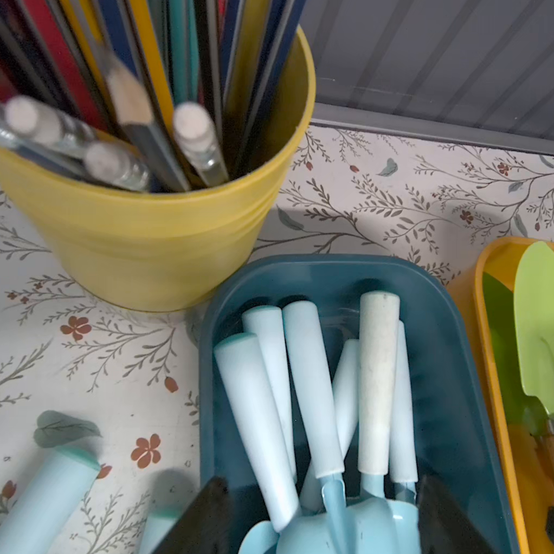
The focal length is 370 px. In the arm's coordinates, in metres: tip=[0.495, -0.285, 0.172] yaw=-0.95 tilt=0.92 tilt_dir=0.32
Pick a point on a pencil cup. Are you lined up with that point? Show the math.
Pencil cup: at (150, 233)
Spot straight below the gripper: (232, 471)
Offset right in the image ≈ -0.053 m
Offset up in the image ≈ 0.067 m
Image right, in the arm's axes = (cos(yaw), sin(yaw)) = (cos(-0.95), sin(-0.95)) = (0.582, -0.813)
Image up, in the arm's axes = (-sin(yaw), cos(yaw)) = (0.813, 0.582)
Move = offset right * image right + offset up * image up = -0.053 * (0.582, -0.813) + 0.067 * (0.813, 0.582) = (0.024, 0.082) m
Target = tip + move = (0.495, -0.285) + (0.024, 0.082) = (0.519, -0.203) m
Length of the move = sqrt(0.024^2 + 0.082^2) = 0.085 m
Lined up (within 0.02 m)? 0.085 >= 0.02, so no
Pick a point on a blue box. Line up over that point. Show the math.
Blue box: at (207, 366)
Spot straight below the gripper: (232, 471)
Offset right in the image ≈ -0.026 m
Offset up in the image ≈ 0.046 m
Image right, in the arm's axes = (cos(yaw), sin(yaw)) = (cos(-0.95), sin(-0.95)) = (0.582, -0.813)
Image up, in the arm's axes = (-sin(yaw), cos(yaw)) = (0.813, 0.582)
Move = offset right * image right + offset up * image up = -0.026 * (0.582, -0.813) + 0.046 * (0.813, 0.582) = (0.022, 0.048) m
Target = tip + move = (0.495, -0.285) + (0.022, 0.048) = (0.517, -0.237) m
Length of the move = sqrt(0.022^2 + 0.048^2) = 0.053 m
Lined up already (within 0.02 m)? 0.053 >= 0.02, so no
